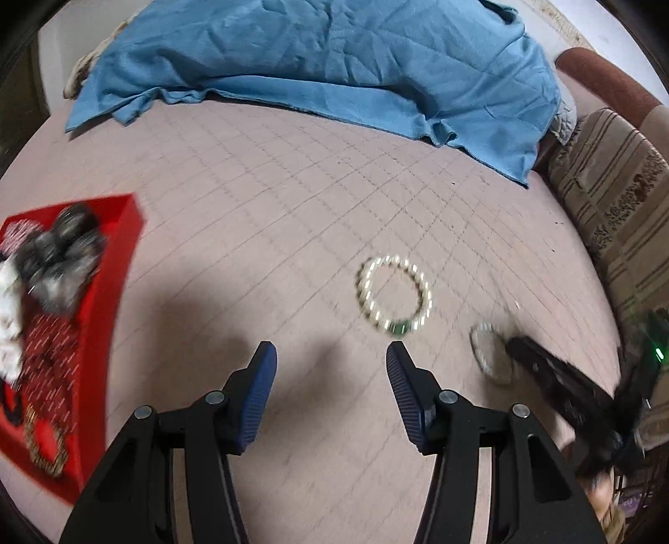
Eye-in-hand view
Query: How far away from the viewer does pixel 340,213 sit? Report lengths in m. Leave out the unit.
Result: 0.233
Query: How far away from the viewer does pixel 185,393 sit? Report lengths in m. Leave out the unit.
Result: 0.130
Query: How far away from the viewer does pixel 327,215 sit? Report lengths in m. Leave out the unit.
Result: 0.229
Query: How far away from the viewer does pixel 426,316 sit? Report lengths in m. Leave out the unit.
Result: 0.200
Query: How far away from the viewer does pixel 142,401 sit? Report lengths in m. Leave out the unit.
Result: 0.118
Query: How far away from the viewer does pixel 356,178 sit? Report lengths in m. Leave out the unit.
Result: 0.266
